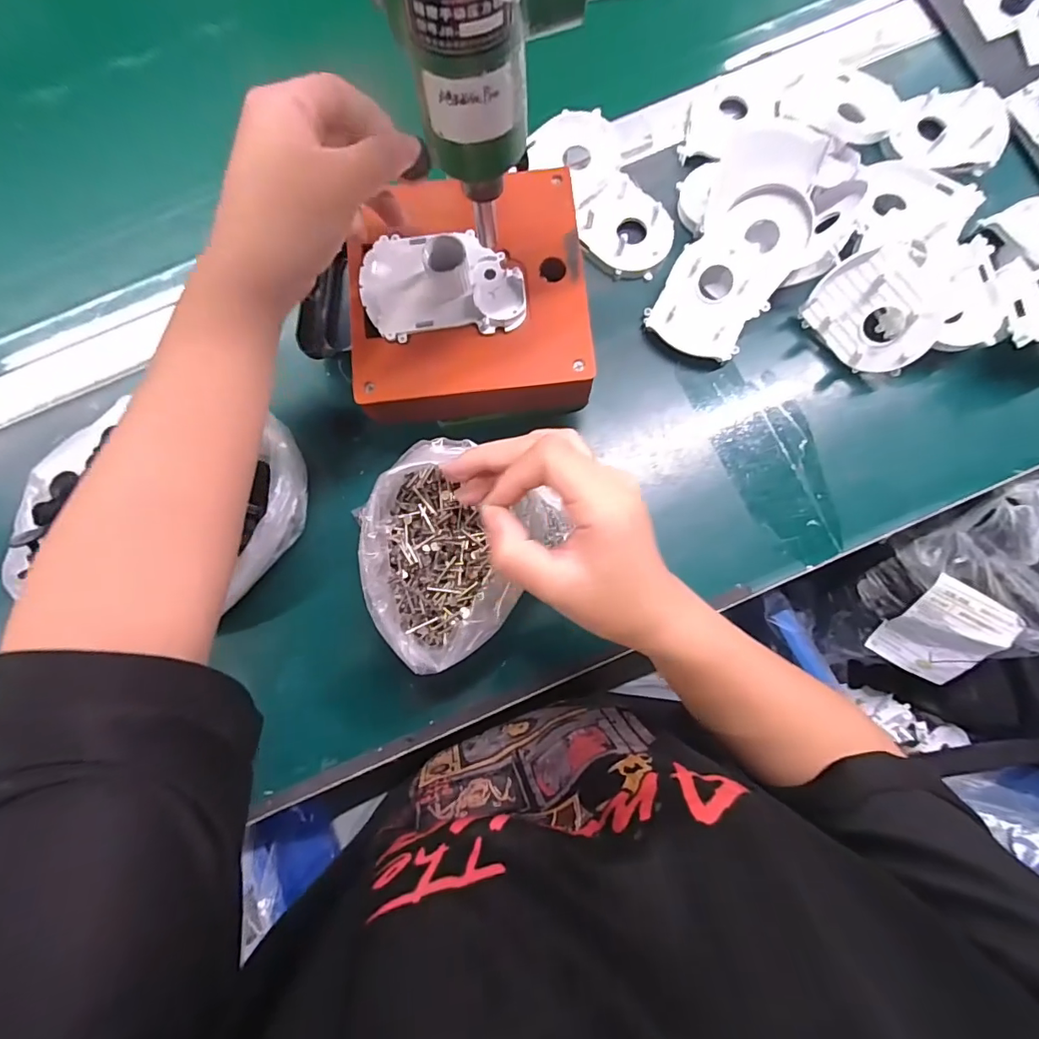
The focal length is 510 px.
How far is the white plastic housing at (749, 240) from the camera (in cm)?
36.4
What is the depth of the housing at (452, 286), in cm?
31.3
